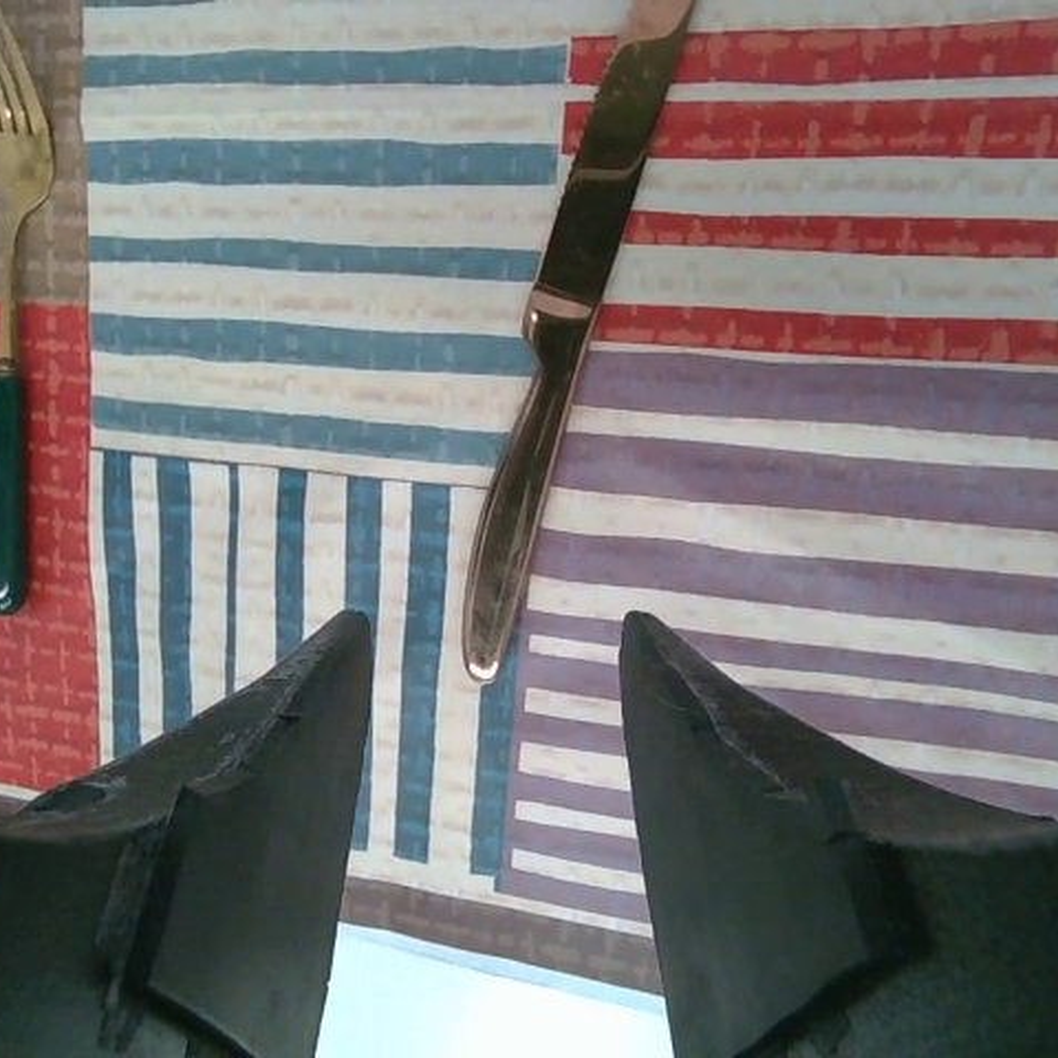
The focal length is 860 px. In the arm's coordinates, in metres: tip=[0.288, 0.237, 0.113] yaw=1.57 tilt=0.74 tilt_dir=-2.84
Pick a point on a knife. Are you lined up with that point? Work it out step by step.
Knife: pixel (611, 155)
Spot straight below the gripper: (586, 519)
Gap right in the image ~ 0.005 m
Gap up in the image ~ 0.098 m
Image right, in the arm's axes = (cos(yaw), sin(yaw)) = (cos(1.57), sin(1.57)) = (0.001, 1.000)
Image up, in the arm's axes = (-sin(yaw), cos(yaw)) = (-1.000, 0.001)
Move = gap right * image right + gap up * image up = 0.005 * (0.001, 1.000) + 0.098 * (-1.000, 0.001) = (-0.098, 0.005) m
New position = tip + move = (0.288, 0.237) + (-0.098, 0.005) = (0.190, 0.242) m
Length of the move = sqrt((-0.098)**2 + 0.005**2) = 0.098 m
Lined up (within 0.02 m)? 0.098 >= 0.02, so no
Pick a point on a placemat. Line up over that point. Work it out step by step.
Placemat: pixel (884, 441)
Spot straight below the gripper: (586, 519)
Gap right in the image ~ 0.078 m
Gap up in the image ~ 0.025 m
Image right, in the arm's axes = (cos(yaw), sin(yaw)) = (cos(1.57), sin(1.57)) = (0.001, 1.000)
Image up, in the arm's axes = (-sin(yaw), cos(yaw)) = (-1.000, 0.001)
Move = gap right * image right + gap up * image up = 0.078 * (0.001, 1.000) + 0.025 * (-1.000, 0.001) = (-0.025, 0.078) m
New position = tip + move = (0.288, 0.237) + (-0.025, 0.078) = (0.263, 0.315) m
Length of the move = sqrt((-0.025)**2 + 0.078**2) = 0.082 m
Lined up before moving (within 0.02 m)? 0.082 >= 0.02, so no
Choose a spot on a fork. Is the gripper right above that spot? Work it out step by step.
Fork: pixel (7, 100)
Spot straight below the gripper: (586, 519)
Gap right in the image ~ -0.185 m
Gap up in the image ~ 0.125 m
Image right, in the arm's axes = (cos(yaw), sin(yaw)) = (cos(1.57), sin(1.57)) = (0.001, 1.000)
Image up, in the arm's axes = (-sin(yaw), cos(yaw)) = (-1.000, 0.001)
Move = gap right * image right + gap up * image up = -0.185 * (0.001, 1.000) + 0.125 * (-1.000, 0.001) = (-0.125, -0.185) m
New position = tip + move = (0.288, 0.237) + (-0.125, -0.185) = (0.163, 0.052) m
Length of the move = sqrt((-0.125)**2 + (-0.185)**2) = 0.223 m
Lined up (within 0.02 m)? 0.223 >= 0.02, so no
